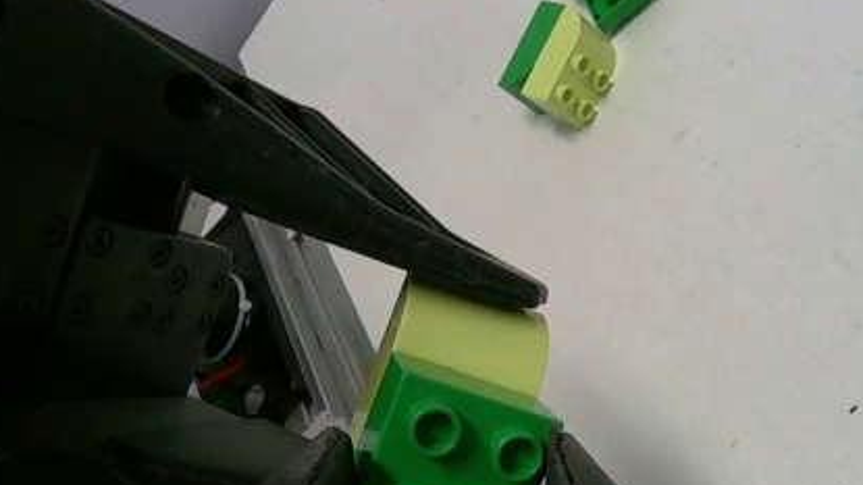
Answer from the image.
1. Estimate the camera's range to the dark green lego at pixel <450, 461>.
roughly 144mm
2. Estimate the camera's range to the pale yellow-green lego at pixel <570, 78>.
roughly 393mm
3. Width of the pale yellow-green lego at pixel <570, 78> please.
roughly 39mm
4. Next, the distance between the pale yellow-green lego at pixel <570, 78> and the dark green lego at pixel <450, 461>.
roughly 296mm
